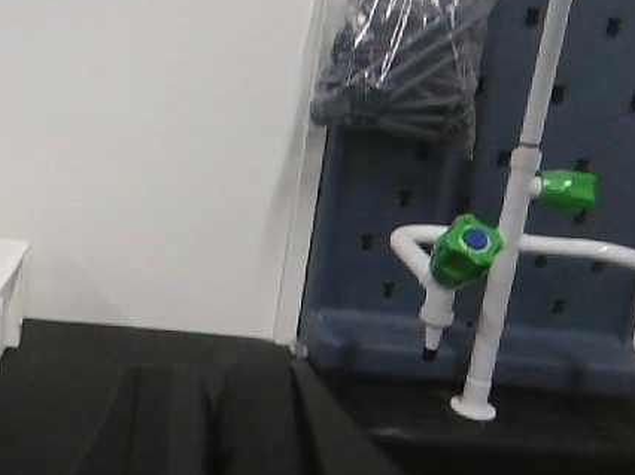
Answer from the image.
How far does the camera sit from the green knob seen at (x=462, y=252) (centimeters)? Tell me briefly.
The green knob seen at (x=462, y=252) appears at a camera distance of 51.1 cm.
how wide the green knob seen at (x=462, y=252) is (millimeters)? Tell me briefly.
The span of the green knob seen at (x=462, y=252) from edge to edge is 38 mm.
